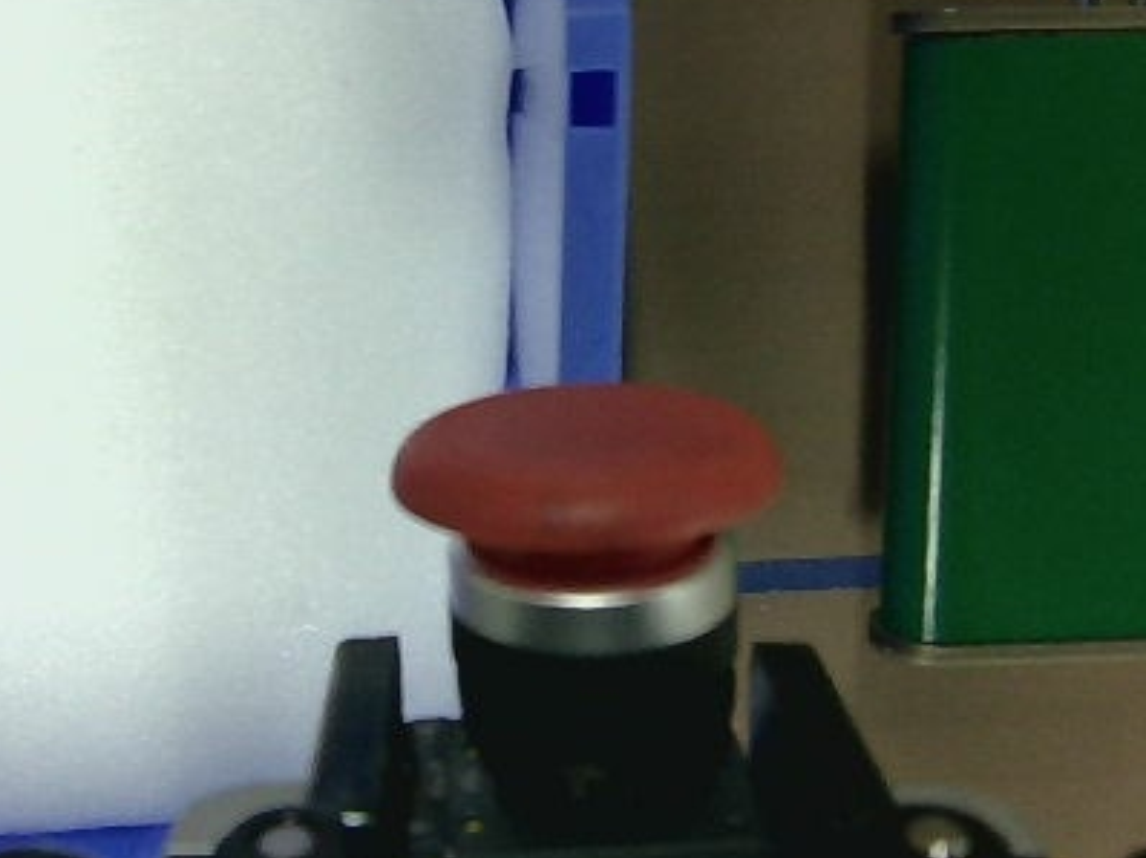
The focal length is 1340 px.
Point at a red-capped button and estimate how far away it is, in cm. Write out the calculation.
Position in the image: (608, 479)
Opposite edges: (395, 487), (778, 478)
Size in the image = sqrt((778 - 395)^2 + (487 - 478)^2) = 383 px
Real size ≈ 3.7 cm
Distance = focal length * real size / size in the image = 1340 * 3.7 / 383 = 12.9 cm
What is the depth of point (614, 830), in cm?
12.9
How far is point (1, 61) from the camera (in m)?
0.34
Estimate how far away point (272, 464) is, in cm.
35.6
